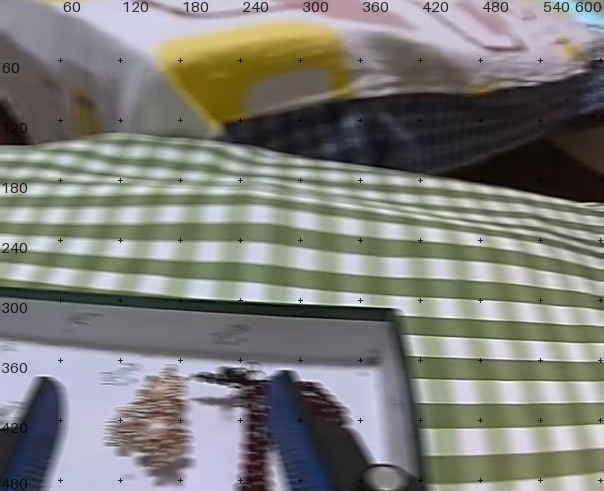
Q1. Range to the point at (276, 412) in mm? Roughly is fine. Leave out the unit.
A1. 116

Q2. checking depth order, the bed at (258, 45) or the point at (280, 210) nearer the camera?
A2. point at (280, 210)

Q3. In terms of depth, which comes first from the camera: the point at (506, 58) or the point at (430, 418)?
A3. point at (430, 418)

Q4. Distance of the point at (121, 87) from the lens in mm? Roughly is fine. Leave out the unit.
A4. 462

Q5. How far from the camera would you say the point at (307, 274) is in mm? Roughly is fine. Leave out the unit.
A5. 284

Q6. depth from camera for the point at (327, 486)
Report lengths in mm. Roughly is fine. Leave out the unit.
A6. 80

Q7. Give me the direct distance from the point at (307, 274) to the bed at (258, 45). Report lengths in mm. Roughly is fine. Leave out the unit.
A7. 278

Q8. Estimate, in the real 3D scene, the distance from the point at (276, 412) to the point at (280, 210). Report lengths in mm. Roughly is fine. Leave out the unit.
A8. 204

